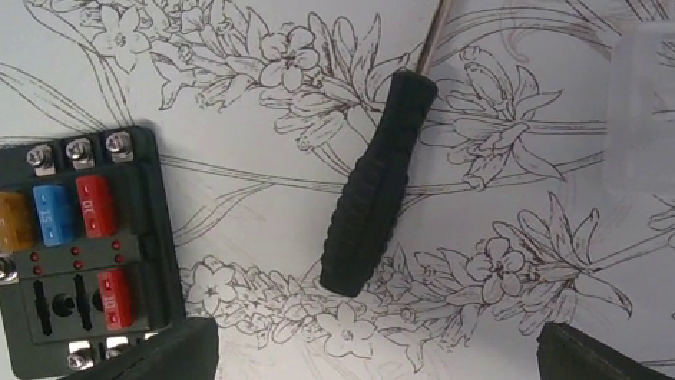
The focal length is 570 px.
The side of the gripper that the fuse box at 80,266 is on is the left.
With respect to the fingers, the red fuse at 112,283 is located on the left.
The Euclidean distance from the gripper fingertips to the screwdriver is 4.6 centimetres.
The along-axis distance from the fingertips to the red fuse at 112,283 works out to 2.7 centimetres.
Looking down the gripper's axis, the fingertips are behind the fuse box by 3.8 centimetres.
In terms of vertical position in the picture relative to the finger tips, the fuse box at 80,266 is further up.
